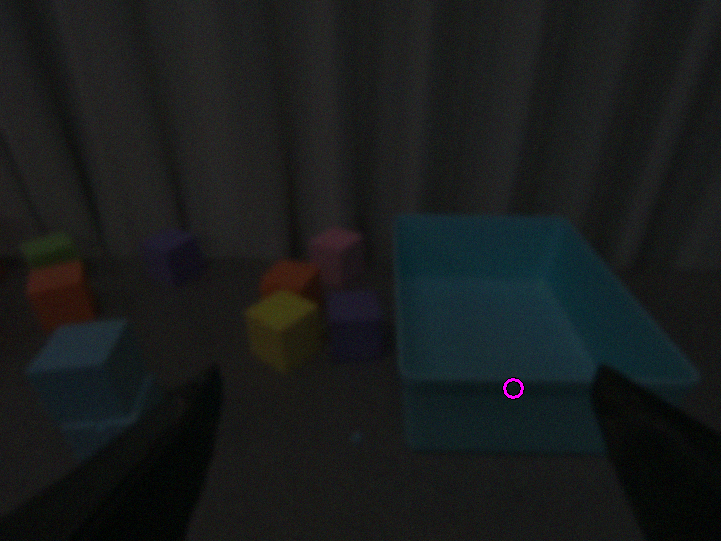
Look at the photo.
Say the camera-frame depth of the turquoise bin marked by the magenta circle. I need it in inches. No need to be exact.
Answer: 14 inches
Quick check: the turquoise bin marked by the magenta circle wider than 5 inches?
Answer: Yes
